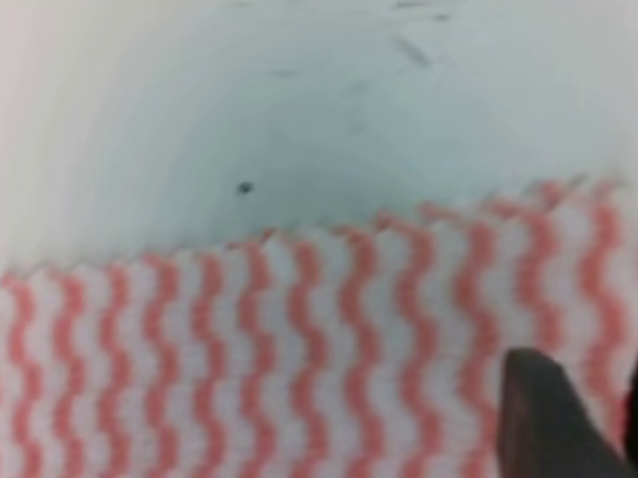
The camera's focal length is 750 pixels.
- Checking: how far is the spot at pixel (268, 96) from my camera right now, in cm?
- 21.6 cm
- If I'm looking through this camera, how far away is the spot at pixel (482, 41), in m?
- 0.203 m
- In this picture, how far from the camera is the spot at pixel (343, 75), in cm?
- 21.1 cm
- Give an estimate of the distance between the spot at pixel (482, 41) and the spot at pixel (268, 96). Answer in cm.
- 6.1 cm
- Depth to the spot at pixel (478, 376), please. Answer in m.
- 0.182 m
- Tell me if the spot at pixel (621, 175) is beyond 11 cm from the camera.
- yes
